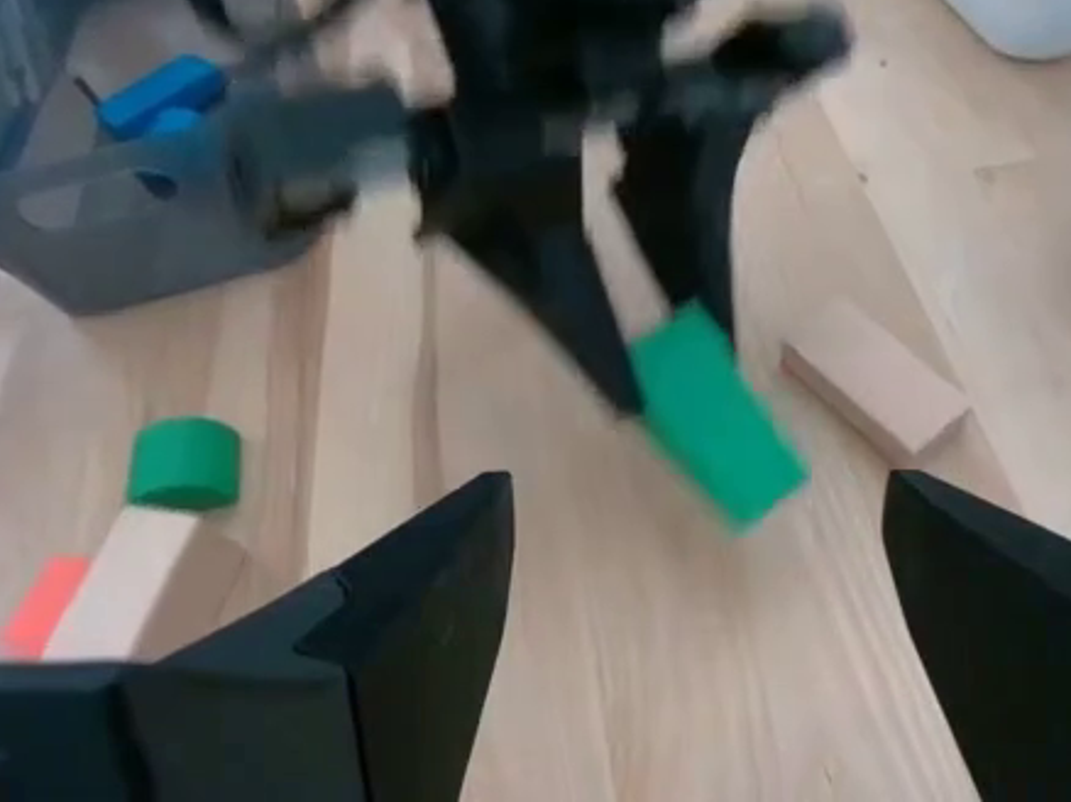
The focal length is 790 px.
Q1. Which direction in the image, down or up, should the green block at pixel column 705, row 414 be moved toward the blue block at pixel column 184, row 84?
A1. Up

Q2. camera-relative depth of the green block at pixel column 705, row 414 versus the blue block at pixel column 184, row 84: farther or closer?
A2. Closer

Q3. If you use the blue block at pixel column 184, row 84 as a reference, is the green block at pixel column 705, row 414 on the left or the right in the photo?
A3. Right

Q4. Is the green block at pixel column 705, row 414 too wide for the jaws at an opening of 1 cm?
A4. Yes

